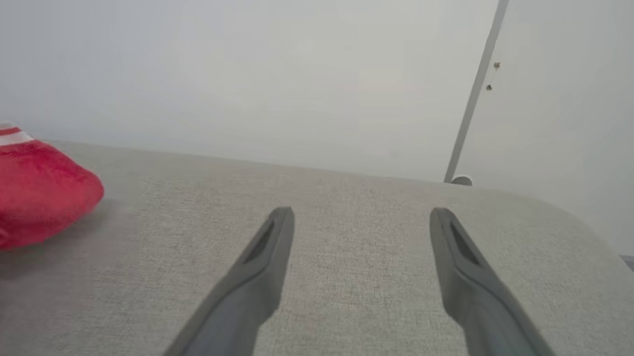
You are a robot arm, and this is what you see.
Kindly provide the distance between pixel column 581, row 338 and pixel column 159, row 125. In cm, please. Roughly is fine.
~59cm.
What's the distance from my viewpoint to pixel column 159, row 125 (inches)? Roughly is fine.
~22in.
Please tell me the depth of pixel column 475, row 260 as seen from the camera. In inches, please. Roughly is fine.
~3in.
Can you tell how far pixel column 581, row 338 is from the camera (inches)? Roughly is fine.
~9in.
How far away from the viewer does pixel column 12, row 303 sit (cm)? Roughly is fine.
~22cm.
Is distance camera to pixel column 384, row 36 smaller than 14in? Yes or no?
No.
